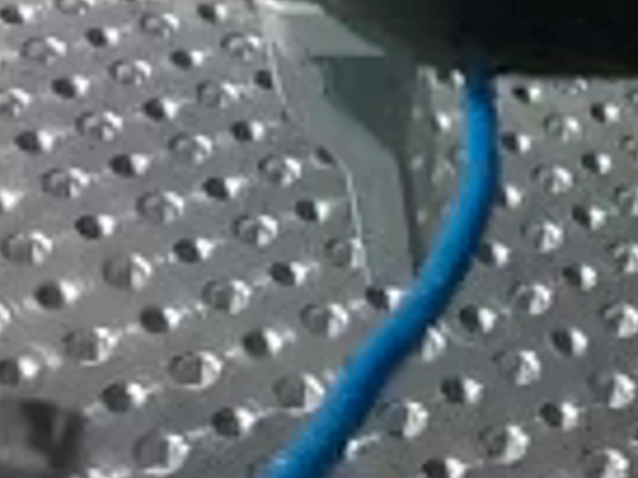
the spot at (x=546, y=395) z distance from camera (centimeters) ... 28.5
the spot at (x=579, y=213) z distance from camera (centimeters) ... 32.7
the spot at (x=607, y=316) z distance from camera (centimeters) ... 30.5
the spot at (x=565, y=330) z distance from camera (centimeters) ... 29.9
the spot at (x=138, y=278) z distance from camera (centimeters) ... 30.2
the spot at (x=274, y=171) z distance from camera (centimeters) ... 32.7
